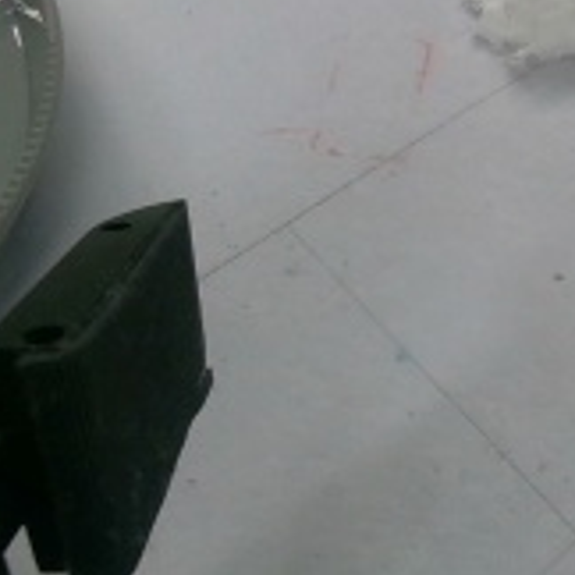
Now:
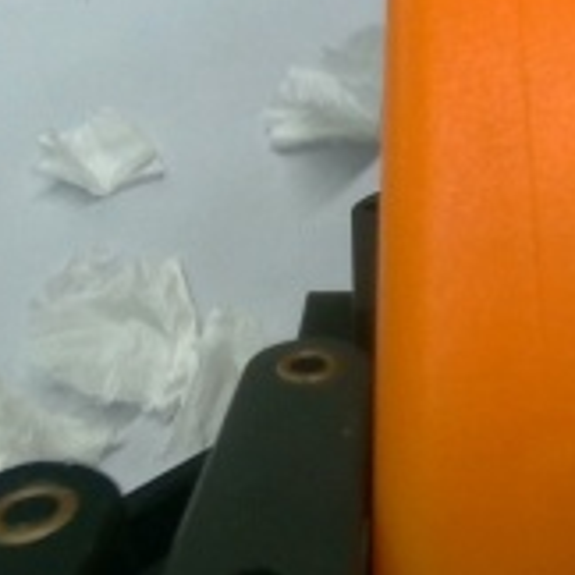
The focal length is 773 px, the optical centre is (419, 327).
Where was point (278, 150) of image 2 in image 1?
out of view
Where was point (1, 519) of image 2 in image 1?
on the gripper
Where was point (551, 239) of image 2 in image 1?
out of view
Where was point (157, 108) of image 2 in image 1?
out of view
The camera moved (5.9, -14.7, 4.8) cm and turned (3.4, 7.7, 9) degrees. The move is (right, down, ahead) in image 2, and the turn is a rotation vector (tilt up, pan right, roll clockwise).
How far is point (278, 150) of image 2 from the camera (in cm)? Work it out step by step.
Same point in image 1: out of view, so can't triangulate
Estimated depth ≈ 25.3 cm
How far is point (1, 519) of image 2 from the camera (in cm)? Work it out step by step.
Same point in image 1: it moves with the camera, so can't triangulate
Estimated depth ≈ 6.4 cm
